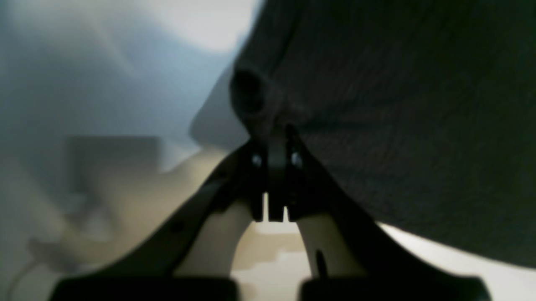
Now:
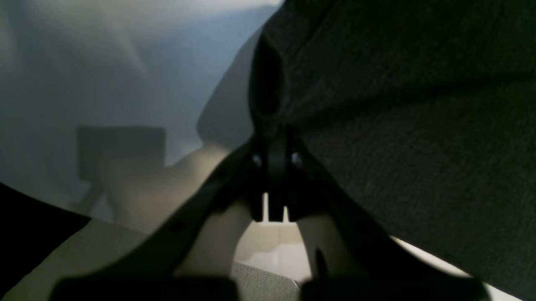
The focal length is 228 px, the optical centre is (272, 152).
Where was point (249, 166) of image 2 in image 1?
on the gripper
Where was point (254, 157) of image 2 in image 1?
on the gripper
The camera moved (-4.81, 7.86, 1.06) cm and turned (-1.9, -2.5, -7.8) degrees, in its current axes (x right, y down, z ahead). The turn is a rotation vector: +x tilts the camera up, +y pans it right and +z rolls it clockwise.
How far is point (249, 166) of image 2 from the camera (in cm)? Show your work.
Same point in image 1: it moves with the camera, so can't triangulate
Depth ≈ 8.8 cm
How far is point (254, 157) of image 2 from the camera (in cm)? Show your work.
Same point in image 1: it moves with the camera, so can't triangulate
Depth ≈ 9.2 cm
